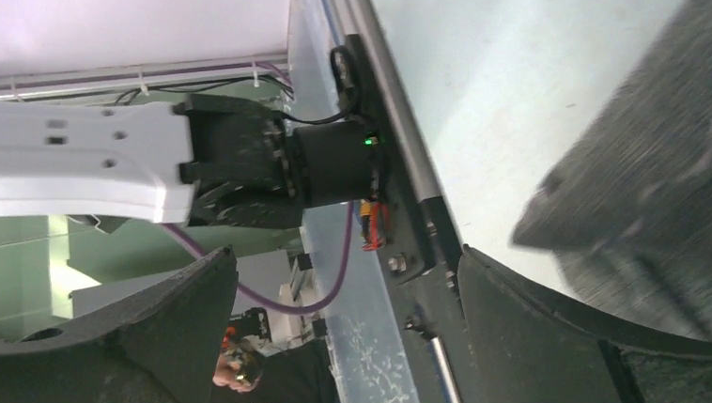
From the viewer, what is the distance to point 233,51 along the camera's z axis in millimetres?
605

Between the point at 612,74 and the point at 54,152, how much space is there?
0.834 feet

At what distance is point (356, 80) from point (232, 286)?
0.742 ft

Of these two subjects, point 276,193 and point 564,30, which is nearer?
point 564,30

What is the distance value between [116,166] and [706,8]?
0.831 feet

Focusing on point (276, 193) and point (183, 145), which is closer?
point (183, 145)

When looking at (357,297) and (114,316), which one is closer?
(114,316)

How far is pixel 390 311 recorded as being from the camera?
0.370 metres

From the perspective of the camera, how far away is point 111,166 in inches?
8.76

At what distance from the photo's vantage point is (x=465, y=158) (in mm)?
219

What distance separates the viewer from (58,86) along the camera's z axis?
21.75 inches

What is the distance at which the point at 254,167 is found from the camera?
0.853ft

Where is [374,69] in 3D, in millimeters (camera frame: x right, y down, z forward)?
(14, -100, 309)

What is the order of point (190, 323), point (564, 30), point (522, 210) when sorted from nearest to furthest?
point (190, 323)
point (564, 30)
point (522, 210)

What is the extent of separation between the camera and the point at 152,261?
1.930 metres

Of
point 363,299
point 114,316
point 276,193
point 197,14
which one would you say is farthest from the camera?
point 197,14

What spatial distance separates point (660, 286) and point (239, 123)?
0.239m

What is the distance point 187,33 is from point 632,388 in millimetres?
624

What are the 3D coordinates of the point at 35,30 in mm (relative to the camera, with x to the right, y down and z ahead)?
(-393, -209, 489)

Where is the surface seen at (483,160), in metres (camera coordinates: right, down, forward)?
(0.064, -0.021, 0.205)

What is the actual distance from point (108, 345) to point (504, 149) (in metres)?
0.171

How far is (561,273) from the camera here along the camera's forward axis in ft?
0.546

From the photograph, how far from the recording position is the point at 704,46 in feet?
0.347
